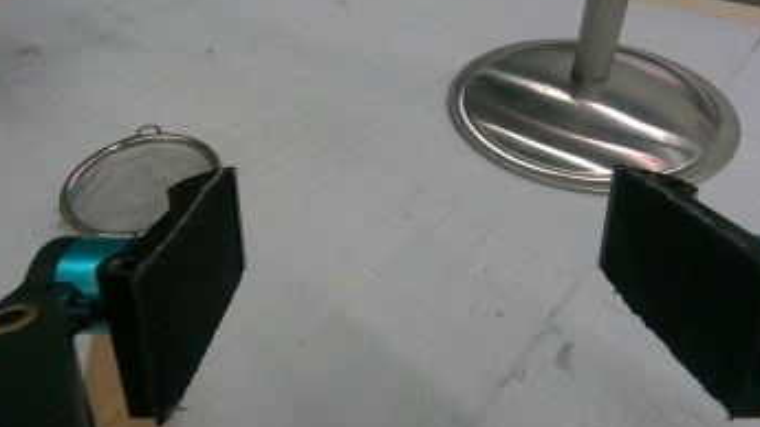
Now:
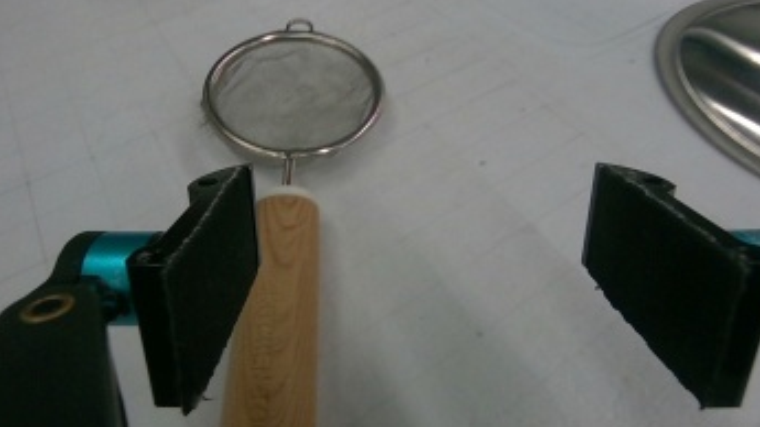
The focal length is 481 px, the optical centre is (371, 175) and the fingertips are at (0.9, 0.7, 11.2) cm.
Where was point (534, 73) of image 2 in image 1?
[352, 132]
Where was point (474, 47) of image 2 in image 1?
[304, 121]
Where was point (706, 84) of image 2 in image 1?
[484, 114]
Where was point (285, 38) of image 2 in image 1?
[131, 143]
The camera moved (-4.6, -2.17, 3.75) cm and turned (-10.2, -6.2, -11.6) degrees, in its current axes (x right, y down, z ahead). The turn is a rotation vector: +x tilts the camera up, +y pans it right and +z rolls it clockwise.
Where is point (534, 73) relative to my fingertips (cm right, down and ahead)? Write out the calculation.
Match in image 1: (352, 132)
Lens distortion: small
Corrected for the turn = (352, 132) rotated by (10.2, 6.2, 11.6) degrees = (422, 46)
Shift in x = 422 - 534 = -112 px
Pixels from centre = 422 - 371 = 51 px
Depth = (focal length * move right - pixels from centre * move ahead) / shift = (481 * (-4.6) - 51 * 3.75) / (-112) = (-2212.6 - 191.25) / (-112) = -2403.85 / (-112) = 21.5 cm
Right of the camera = (x - centre x) * depth / focal length = (534 - 371) * 21.5 / 481 = 7.3 cm
Down from the camera = (y - centre y) * depth / focal length = (73 - 175) * 21.5 / 481 = -4.6 cm
Offset = (right, down, depth) - fingertips = (7.3, -4.6, 21.5) - (0.9, 0.7, 11.2) = (6.4, -5.3, 10.3) cm
Is that point where the fingertips would close? no
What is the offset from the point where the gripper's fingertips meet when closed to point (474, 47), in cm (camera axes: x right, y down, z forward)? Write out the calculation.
Match in image 1: (304, 121)
Lens distortion: small
Corrected for the turn = (304, 121) rotated by (10.2, 6.2, 11.6) degrees = (376, 25)
Shift in x = 376 - 474 = -98 px
Pixels from centre = 376 - 371 = 5 px
Depth = (focal length * move right - pixels from centre * move ahead) / shift = (481 * (-4.6) - 5 * 3.75) / (-98) = (-2212.6 - 18.75) / (-98) = -2231.35 / (-98) = 22.8 cm
Right of the camera = (x - centre x) * depth / focal length = (474 - 371) * 22.8 / 481 = 4.9 cm
Down from the camera = (y - centre y) * depth / focal length = (47 - 175) * 22.8 / 481 = -6.1 cm
Offset = (right, down, depth) - fingertips = (4.9, -6.1, 22.8) - (0.9, 0.7, 11.2) = (4.0, -6.8, 11.6) cm
Is that point where the fingertips would close? no
